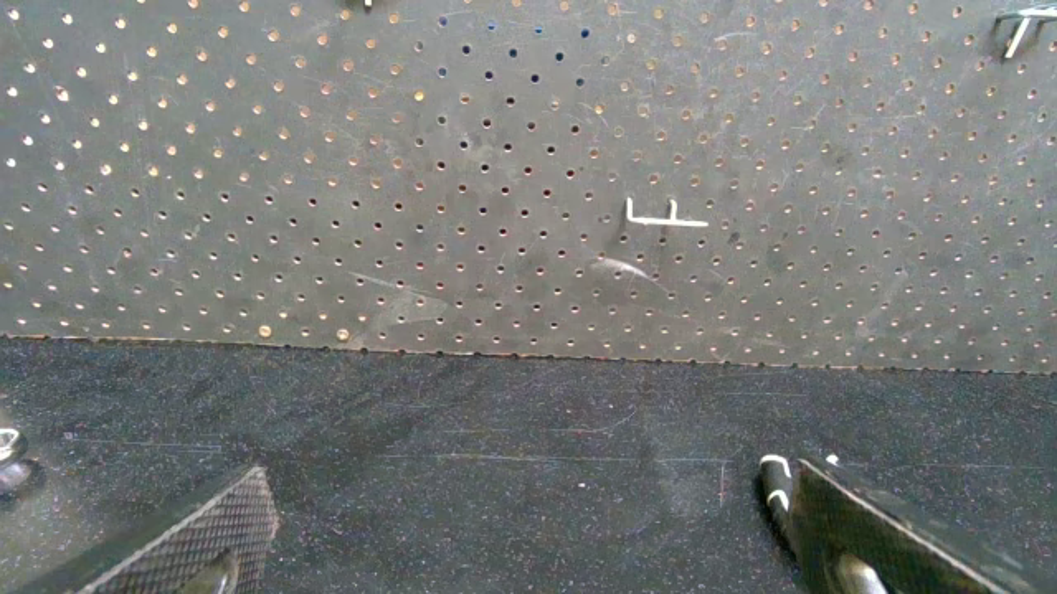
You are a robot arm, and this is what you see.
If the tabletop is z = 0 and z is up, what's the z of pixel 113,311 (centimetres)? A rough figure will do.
It's 2cm up.
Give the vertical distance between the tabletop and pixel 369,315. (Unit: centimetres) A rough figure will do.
Its height is 3cm.
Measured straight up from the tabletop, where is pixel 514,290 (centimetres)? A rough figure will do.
Its height is 5cm.
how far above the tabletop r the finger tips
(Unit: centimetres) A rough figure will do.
The drop is 15cm.
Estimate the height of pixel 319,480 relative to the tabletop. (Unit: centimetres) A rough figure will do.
It's 0cm up.
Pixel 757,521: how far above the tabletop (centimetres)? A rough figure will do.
It's 0cm up.
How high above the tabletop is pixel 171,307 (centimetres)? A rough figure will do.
It's 3cm up.
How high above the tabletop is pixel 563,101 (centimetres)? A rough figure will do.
Its height is 17cm.
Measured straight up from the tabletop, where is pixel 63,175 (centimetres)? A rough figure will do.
It's 11cm up.
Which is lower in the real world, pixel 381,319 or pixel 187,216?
Pixel 381,319 is lower.
